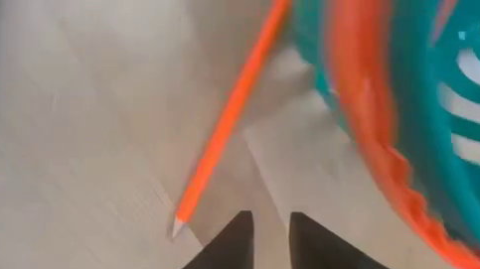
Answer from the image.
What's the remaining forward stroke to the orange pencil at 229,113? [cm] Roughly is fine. 6 cm more.
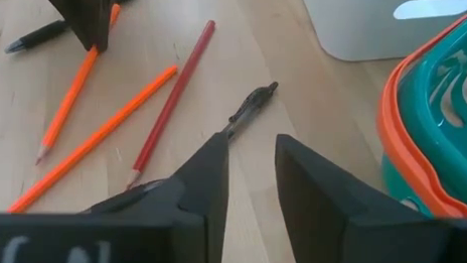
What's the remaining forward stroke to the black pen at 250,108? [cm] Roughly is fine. 14 cm more.
